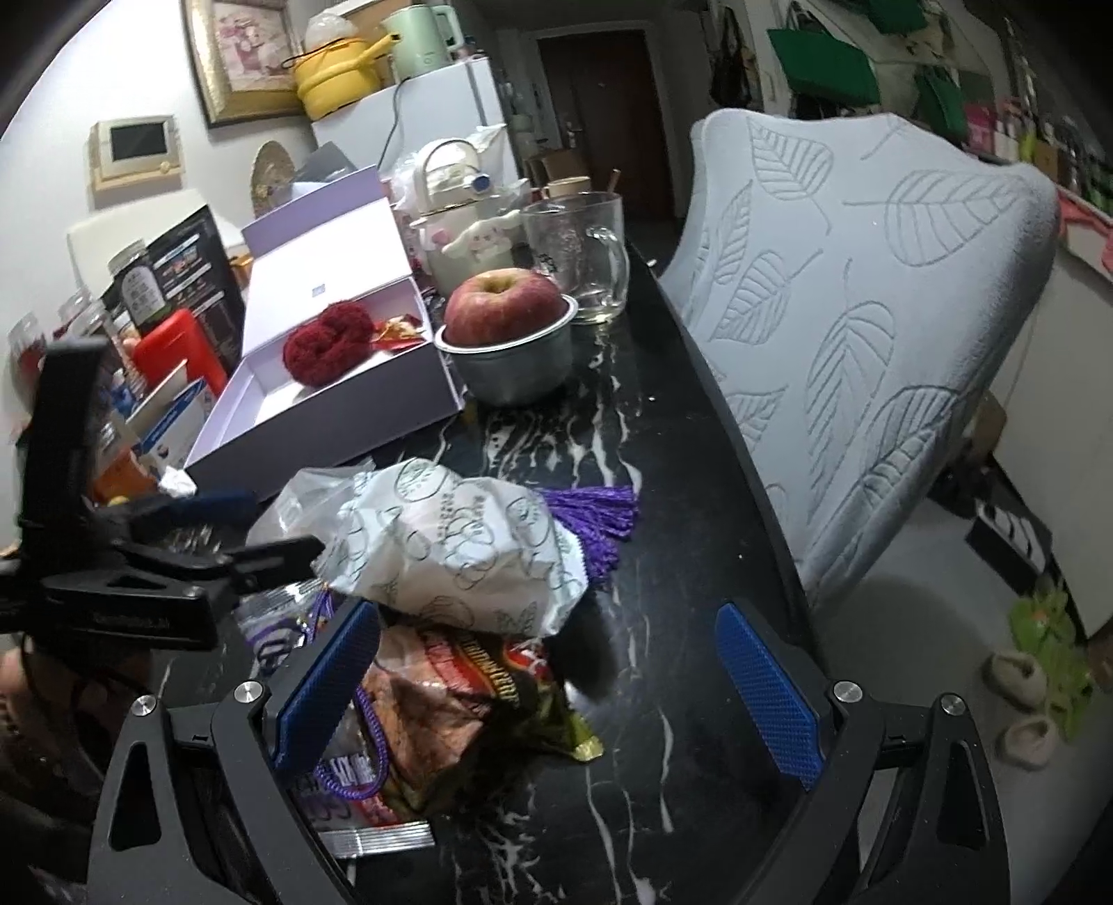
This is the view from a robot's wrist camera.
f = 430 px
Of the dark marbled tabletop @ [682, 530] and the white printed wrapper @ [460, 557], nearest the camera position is the white printed wrapper.
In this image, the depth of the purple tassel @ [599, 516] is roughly 21 cm.
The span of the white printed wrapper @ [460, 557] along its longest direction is 9 cm.
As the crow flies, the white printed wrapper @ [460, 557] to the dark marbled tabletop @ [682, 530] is 11 cm.
